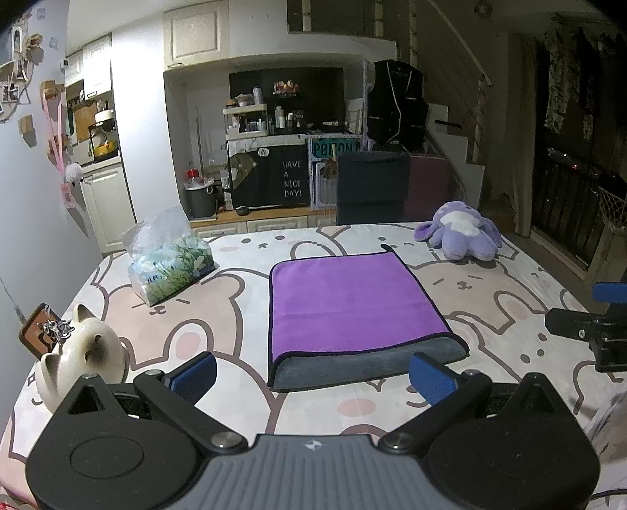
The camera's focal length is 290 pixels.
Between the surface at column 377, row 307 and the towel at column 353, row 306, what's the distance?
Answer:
approximately 42 mm
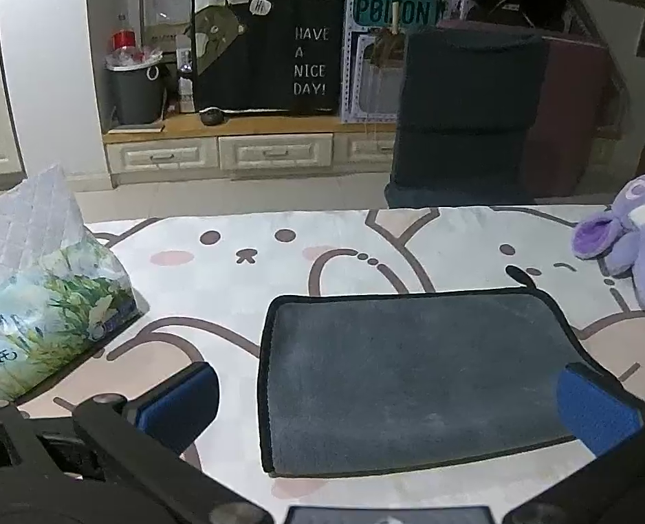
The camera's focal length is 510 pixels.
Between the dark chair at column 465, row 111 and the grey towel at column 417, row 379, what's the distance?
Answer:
approximately 946 mm
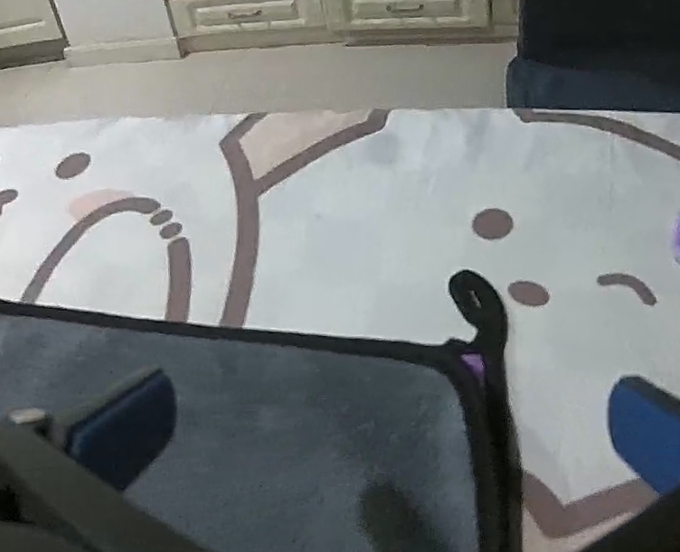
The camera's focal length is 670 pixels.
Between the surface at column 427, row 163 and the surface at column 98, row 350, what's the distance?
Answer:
approximately 191 mm
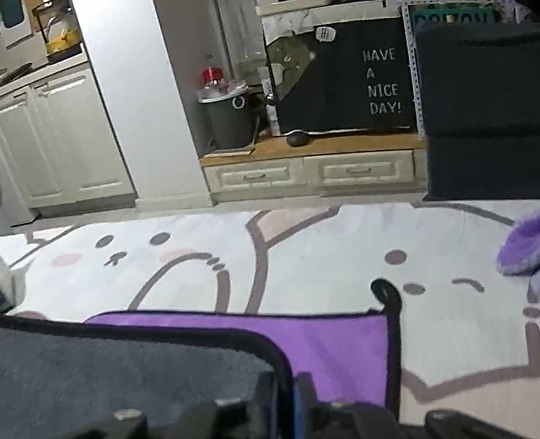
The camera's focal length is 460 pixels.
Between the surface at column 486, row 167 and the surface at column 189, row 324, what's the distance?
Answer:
approximately 883 mm
